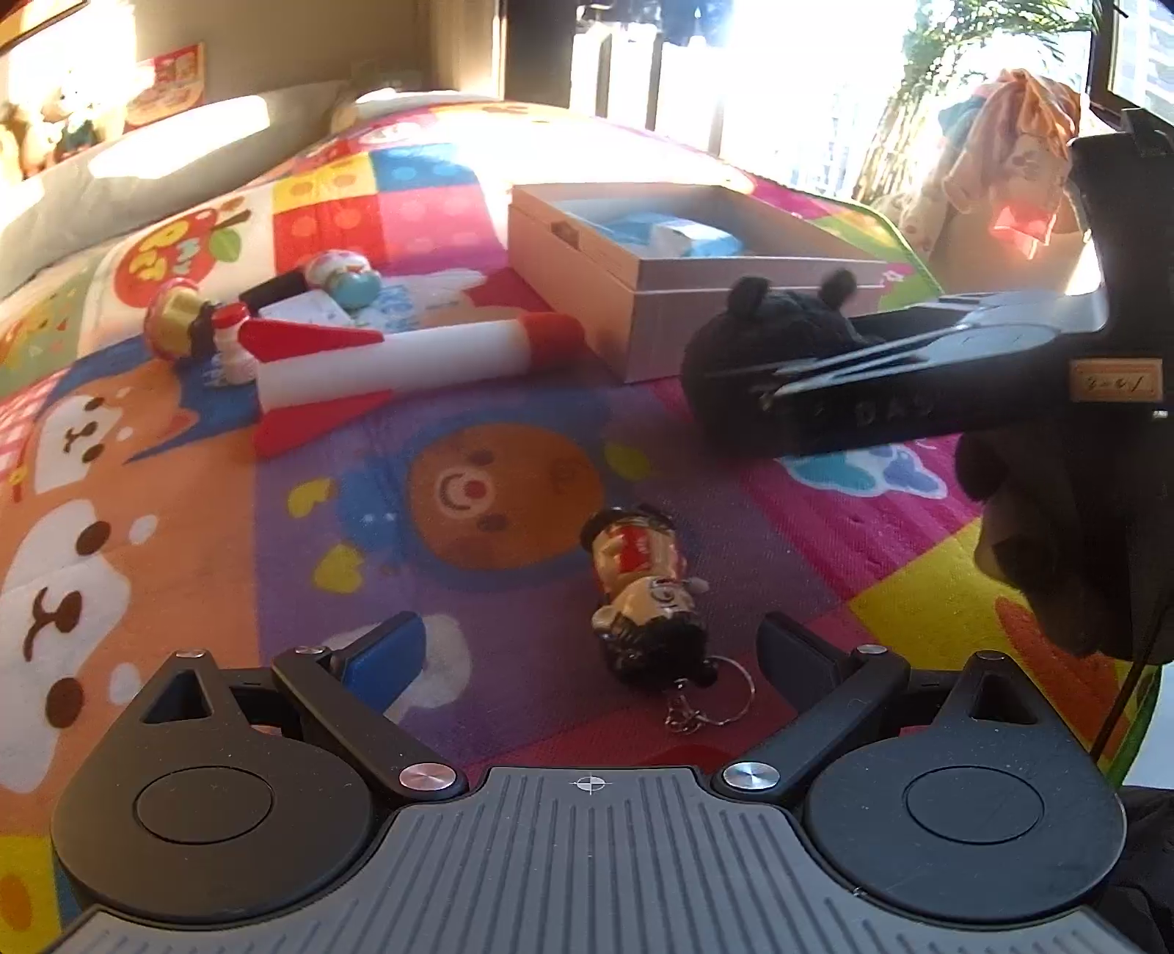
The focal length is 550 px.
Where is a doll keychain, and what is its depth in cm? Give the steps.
Position in the image: (650, 630)
Edge pixels: (602, 647), (694, 603)
Size in pixels = sqrt((694 - 602)^2 + (647 - 603)^2) = 102 px
Real size ≈ 2.8 cm
Distance from the camera = focal length * real size / size in pixels = 550 * 2.8 / 102 = 15.1 cm
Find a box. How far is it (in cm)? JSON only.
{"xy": [642, 310], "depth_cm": 25.3}
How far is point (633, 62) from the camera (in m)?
2.93
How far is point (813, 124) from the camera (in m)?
2.19
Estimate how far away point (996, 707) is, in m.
0.07
